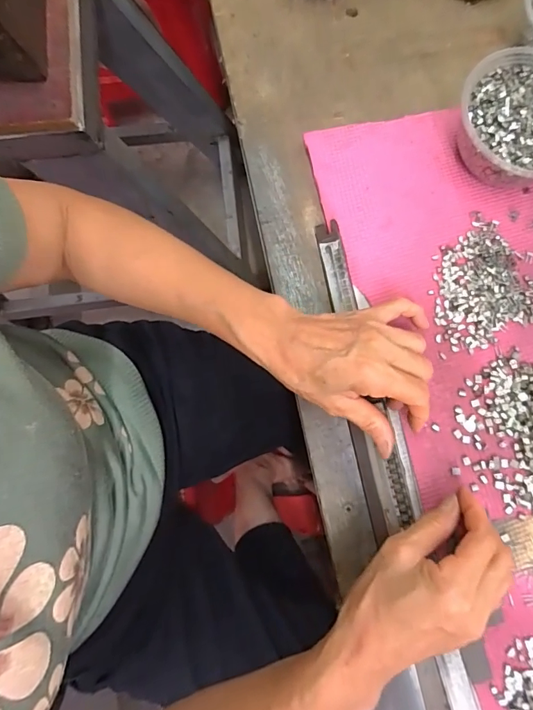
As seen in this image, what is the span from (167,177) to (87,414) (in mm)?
928

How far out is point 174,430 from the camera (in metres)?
0.552

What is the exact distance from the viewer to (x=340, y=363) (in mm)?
287

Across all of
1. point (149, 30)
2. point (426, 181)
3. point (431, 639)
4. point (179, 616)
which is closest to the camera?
point (431, 639)

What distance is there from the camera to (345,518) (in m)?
0.353

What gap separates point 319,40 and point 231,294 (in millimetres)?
284

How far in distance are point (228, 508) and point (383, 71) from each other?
72.7cm

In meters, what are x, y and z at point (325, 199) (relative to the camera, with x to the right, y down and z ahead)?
(0.055, -0.143, 0.363)

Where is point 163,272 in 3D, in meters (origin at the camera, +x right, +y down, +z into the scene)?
(-0.075, -0.066, 0.330)

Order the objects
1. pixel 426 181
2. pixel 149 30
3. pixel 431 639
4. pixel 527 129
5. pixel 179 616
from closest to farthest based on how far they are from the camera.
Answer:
pixel 431 639 → pixel 527 129 → pixel 426 181 → pixel 179 616 → pixel 149 30

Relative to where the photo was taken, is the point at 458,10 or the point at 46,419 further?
the point at 458,10

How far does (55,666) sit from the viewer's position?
0.973 ft

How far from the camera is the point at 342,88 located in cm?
38.0

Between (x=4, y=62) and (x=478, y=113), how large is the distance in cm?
44.8

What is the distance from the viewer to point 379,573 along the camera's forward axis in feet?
0.934

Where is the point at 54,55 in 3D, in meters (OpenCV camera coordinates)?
(-0.216, -0.313, 0.435)

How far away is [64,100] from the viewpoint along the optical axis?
435 millimetres

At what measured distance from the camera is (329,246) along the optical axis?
0.354 m

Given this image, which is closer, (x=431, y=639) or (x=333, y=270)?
(x=431, y=639)

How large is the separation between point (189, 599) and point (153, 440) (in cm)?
20.6

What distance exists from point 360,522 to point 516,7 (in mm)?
524

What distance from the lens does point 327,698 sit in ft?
0.908

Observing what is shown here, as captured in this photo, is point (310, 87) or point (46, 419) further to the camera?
point (310, 87)
